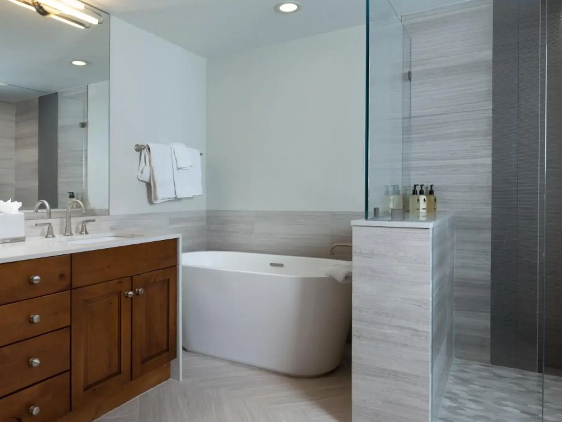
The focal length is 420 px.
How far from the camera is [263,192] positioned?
3.41 m

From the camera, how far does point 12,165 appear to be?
225 centimetres

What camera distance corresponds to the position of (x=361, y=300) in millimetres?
1918

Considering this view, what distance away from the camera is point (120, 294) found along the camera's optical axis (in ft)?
6.75

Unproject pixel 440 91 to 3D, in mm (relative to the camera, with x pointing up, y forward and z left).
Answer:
(731, 2617, -967)

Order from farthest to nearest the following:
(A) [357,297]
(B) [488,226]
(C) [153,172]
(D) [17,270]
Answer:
(C) [153,172], (B) [488,226], (A) [357,297], (D) [17,270]

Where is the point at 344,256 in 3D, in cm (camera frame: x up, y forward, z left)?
(-33, 307, -45)

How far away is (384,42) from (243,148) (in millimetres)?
1608

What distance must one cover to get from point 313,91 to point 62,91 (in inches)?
68.2

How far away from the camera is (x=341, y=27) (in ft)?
9.98

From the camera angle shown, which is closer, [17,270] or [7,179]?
[17,270]

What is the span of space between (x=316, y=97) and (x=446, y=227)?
1.47 meters

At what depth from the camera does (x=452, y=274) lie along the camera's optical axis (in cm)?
239

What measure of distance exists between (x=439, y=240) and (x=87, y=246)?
1651 mm

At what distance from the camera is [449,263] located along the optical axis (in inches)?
90.2

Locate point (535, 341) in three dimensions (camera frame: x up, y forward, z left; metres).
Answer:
(-0.64, 2.08, -1.23)

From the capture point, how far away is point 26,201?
7.62 ft

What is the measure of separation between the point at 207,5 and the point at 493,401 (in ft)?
8.96

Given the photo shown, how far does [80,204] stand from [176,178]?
757 millimetres

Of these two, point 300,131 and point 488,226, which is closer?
point 488,226

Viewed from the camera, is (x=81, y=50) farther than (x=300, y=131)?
No

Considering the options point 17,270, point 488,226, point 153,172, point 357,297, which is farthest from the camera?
point 153,172

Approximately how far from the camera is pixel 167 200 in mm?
3162
